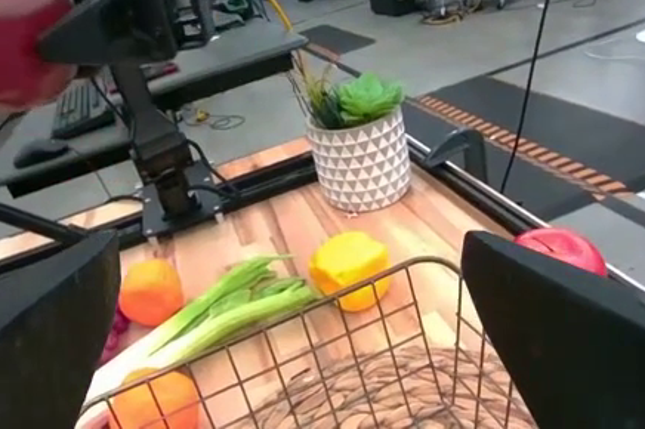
How far must the end effector move forward until its tips are level with the yellow fruit located at (351, 258)? Tell me briefly.
328 millimeters forward.
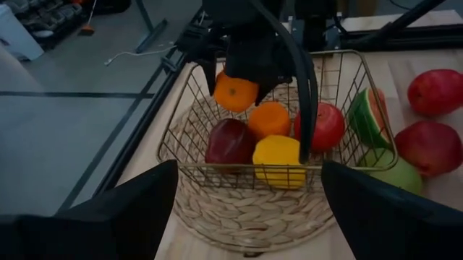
How far must the end effector move forward until its tips are level with the dark red apple located at (232, 138)? Tell me briefly.
252 millimeters forward.
